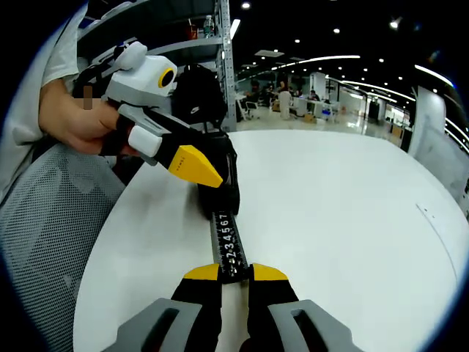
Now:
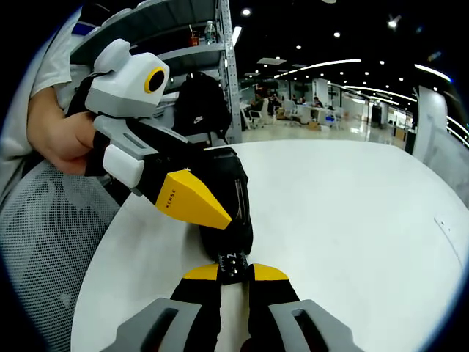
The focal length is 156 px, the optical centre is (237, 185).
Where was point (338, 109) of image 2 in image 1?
[335, 103]
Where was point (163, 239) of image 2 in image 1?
[167, 209]
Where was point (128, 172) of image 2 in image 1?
[150, 145]
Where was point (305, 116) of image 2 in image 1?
[302, 108]
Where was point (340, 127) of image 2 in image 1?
[336, 121]
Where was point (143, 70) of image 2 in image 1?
[158, 69]
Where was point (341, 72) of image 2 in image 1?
[340, 67]
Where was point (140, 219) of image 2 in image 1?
[145, 195]
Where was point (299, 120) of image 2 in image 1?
[295, 112]
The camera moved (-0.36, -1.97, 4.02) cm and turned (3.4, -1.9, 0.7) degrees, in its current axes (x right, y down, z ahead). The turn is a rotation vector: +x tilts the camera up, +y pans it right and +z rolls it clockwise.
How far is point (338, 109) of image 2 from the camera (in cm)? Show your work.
Match in image 1: (335, 103)
Lens distortion: too large to triangulate
Depth by eye ~ 405.5 cm
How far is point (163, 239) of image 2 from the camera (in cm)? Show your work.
Match in image 1: (167, 209)
Lens distortion: too large to triangulate
Depth by eye ~ 17.4 cm
